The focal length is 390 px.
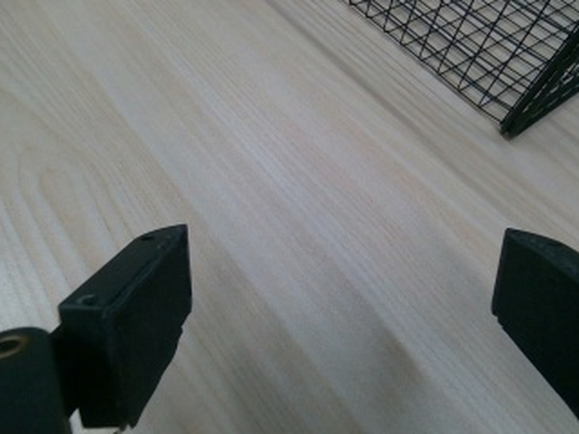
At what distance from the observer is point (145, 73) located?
0.18 m

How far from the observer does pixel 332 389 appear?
119mm

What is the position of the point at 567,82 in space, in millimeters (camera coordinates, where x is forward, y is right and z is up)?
(186, 136, 66)

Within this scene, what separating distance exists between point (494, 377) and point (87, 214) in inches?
5.84

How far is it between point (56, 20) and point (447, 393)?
0.756ft

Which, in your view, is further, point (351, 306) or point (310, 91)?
point (310, 91)

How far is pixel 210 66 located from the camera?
184 mm

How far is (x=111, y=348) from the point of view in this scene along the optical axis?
0.203 feet

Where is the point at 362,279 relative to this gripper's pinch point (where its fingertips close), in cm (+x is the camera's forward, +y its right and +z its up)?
(2.5, 1.3, -1.5)

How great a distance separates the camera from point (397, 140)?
0.17 metres

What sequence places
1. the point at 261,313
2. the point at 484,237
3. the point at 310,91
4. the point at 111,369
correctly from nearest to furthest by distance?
the point at 111,369, the point at 261,313, the point at 484,237, the point at 310,91

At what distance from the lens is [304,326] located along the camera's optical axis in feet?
0.42

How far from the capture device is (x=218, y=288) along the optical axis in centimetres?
13.2

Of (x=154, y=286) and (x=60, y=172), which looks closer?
(x=154, y=286)

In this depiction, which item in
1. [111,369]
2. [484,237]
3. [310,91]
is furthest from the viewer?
[310,91]

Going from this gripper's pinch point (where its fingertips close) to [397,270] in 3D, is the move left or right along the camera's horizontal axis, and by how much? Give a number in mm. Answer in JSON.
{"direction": "right", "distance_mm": 26}

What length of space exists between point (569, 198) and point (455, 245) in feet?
0.20

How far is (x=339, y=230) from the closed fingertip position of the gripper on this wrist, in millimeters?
34

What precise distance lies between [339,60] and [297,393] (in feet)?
0.50

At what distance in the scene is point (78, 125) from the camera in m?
0.16

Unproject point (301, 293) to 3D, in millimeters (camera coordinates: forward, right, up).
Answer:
(133, 4, -26)

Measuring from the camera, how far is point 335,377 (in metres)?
0.12

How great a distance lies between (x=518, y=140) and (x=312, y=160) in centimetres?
9.8

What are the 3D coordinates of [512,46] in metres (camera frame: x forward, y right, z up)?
(0.212, 0.124, 0.095)

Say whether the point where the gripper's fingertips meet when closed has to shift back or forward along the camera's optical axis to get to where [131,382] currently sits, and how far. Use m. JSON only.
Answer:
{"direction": "back", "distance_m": 0.045}

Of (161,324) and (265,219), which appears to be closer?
(161,324)

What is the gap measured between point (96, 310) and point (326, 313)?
0.08 metres
